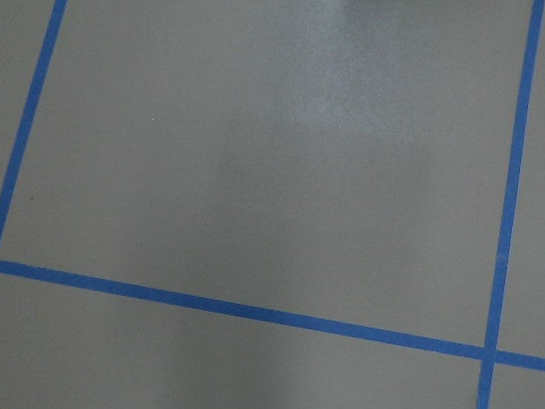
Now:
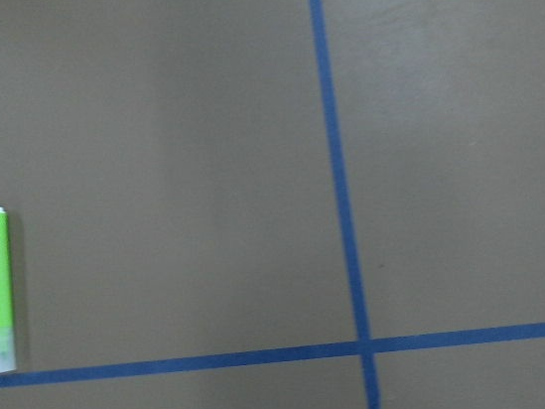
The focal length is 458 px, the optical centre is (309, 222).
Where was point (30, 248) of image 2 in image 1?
out of view
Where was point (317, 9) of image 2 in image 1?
out of view
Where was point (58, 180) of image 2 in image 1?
out of view
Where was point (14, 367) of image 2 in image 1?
out of view
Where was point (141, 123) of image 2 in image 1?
out of view
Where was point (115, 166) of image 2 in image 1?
out of view
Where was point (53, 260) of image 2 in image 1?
out of view
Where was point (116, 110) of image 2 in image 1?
out of view
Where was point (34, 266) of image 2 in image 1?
out of view
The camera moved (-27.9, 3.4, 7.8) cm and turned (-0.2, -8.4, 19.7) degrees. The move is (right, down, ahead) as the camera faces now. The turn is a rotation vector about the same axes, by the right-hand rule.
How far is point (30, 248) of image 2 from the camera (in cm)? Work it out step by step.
Match in image 1: out of view, so can't triangulate
Depth ~ 36.6 cm
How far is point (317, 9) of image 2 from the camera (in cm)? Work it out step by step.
Match in image 1: out of view, so can't triangulate
Depth ~ 34.9 cm
